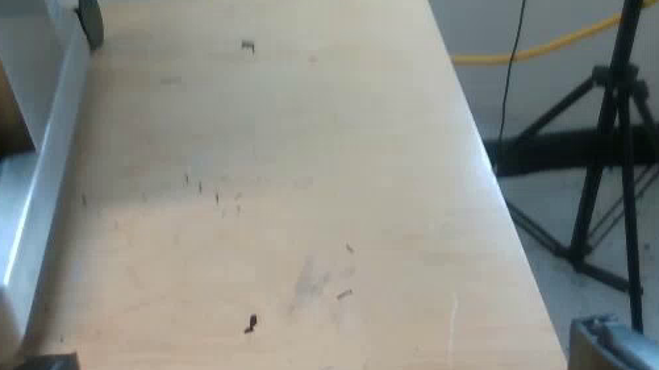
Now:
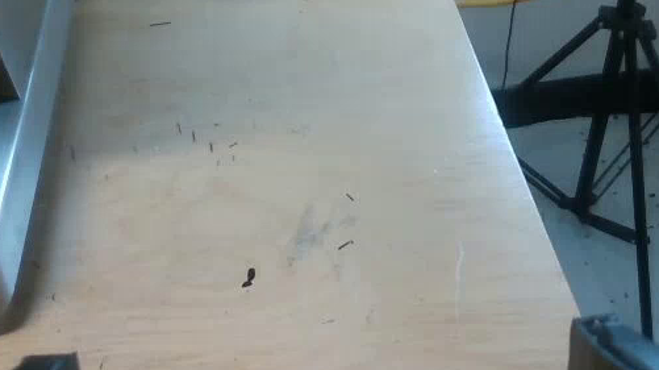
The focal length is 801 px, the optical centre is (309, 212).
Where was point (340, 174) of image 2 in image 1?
[340, 226]
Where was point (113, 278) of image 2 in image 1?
[120, 323]
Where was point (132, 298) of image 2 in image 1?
[138, 342]
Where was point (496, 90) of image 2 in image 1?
[493, 141]
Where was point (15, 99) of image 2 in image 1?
[31, 149]
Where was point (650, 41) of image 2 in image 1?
[643, 99]
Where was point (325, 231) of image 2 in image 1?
[325, 280]
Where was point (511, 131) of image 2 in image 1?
[506, 181]
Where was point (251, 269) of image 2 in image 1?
[253, 316]
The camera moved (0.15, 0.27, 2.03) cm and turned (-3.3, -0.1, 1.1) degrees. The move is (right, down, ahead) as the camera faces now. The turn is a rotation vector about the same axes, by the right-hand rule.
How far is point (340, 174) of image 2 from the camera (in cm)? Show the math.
Match in image 1: (340, 226)
Lens distortion: small
Without the rotation = (340, 226) rotated by (3.3, 0.1, -1.1) degrees = (341, 179)
Disparity in y = 179 − 174 = 5 px, too small to triangulate
Depth ≈ 48.0 cm
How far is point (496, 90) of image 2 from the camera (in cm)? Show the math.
Match in image 1: (493, 141)
Lens distortion: small
Without the rotation = (493, 141) rotated by (3.3, 0.1, -1.1) degrees = (494, 91)
Disparity in x = 494 − 496 = -2 px, too small to triangulate
Depth ≈ 150.5 cm
